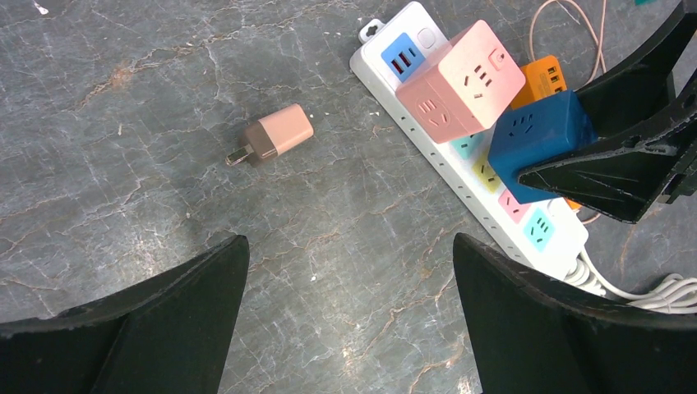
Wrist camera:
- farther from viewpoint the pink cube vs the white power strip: The white power strip.
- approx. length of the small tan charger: 6.2 cm.
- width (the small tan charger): 2.7 cm.
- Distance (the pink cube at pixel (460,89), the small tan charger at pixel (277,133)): 12.7 cm.
